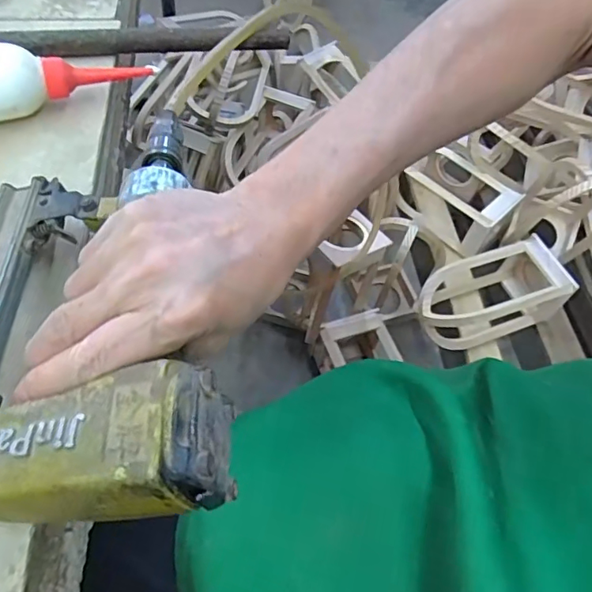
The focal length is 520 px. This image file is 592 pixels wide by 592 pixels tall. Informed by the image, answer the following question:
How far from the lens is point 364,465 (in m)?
0.348

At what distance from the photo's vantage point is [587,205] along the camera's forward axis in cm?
106.7

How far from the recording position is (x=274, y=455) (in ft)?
1.150

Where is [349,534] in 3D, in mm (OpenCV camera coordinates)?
(32, 143, 335)

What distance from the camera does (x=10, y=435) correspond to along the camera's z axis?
0.199 m

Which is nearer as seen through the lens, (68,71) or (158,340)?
(158,340)

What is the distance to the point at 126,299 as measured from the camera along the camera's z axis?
0.698 ft

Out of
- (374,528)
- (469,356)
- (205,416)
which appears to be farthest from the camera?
(469,356)

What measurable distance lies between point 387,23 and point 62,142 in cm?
173.3

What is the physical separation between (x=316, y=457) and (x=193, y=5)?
180.9 centimetres

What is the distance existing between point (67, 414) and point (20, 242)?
0.404 ft

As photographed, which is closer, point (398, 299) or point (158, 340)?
point (158, 340)

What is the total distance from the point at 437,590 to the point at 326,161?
25.7 cm

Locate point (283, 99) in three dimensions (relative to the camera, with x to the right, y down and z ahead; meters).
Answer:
(-0.028, -0.431, 1.106)

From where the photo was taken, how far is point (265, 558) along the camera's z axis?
12.67 inches

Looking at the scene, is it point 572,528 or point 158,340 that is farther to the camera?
point 572,528

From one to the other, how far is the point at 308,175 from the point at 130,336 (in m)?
0.113

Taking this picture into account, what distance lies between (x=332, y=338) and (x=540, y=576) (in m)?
0.676

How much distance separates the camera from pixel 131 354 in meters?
0.209

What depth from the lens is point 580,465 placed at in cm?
31.7

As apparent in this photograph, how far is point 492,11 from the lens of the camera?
248 millimetres

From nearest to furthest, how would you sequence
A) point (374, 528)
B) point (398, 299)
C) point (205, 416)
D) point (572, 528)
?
point (205, 416)
point (572, 528)
point (374, 528)
point (398, 299)

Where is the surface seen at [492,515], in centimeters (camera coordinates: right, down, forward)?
(11.0, 12.2, 31.0)
